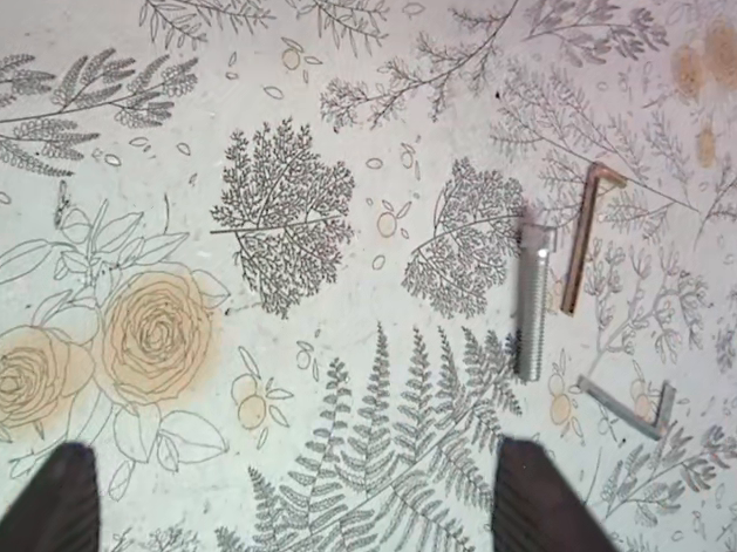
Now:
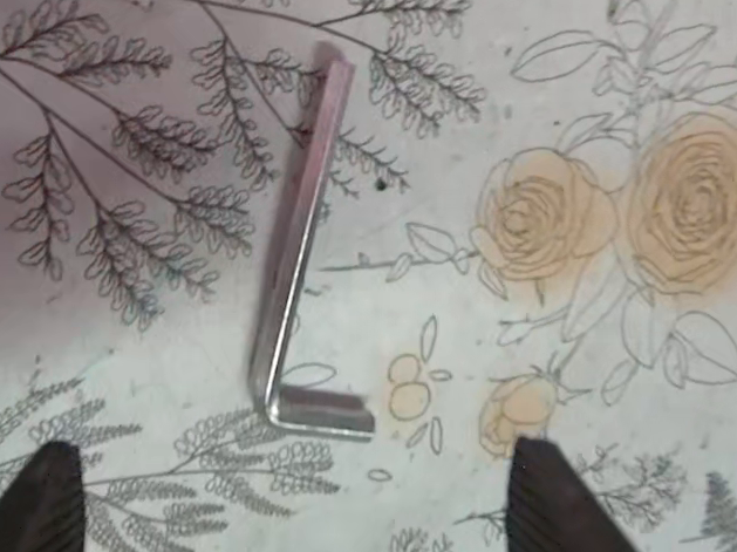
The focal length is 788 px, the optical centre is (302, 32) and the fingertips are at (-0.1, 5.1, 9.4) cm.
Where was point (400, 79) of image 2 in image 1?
out of view
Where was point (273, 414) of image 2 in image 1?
out of view
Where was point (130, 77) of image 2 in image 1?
out of view
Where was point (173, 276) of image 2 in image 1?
out of view
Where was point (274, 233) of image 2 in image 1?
out of view
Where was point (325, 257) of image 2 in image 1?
out of view
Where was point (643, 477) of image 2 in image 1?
[160, 548]
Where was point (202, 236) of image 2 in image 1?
out of view
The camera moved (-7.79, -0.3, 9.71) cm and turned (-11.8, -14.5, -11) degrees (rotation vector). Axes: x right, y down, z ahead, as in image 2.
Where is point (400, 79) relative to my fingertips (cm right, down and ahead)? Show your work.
Match in image 1: out of view, so can't triangulate
Depth by eye ≈ 14.6 cm
Right of the camera = (x − centre x) × depth / focal length = (400 − 302) × 14.6 / 788 = 1.8 cm
Down from the camera = (y − centre y) × depth / focal length = (79 − 32) × 14.6 / 788 = 0.9 cm
From the fingertips = (right, down, depth) − fingertips = (1.8, 0.9, 14.6) − (-0.1, 5.1, 9.4) = (1.9, -4.2, 5.2) cm
Is that point where the fingertips would close? no
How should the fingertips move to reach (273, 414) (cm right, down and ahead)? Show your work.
Match in image 1: out of view, so can't triangulate
Depth by eye ≈ 14.0 cm
Right of the camera ≈ -0.5 cm
Down from the camera ≈ 6.3 cm
From the fingertips = (right, down, depth) − fingertips = (-0.5, 6.3, 14.0) − (-0.1, 5.1, 9.4) = (-0.4, 1.2, 4.6) cm
Is that point where the fingertips would close? no
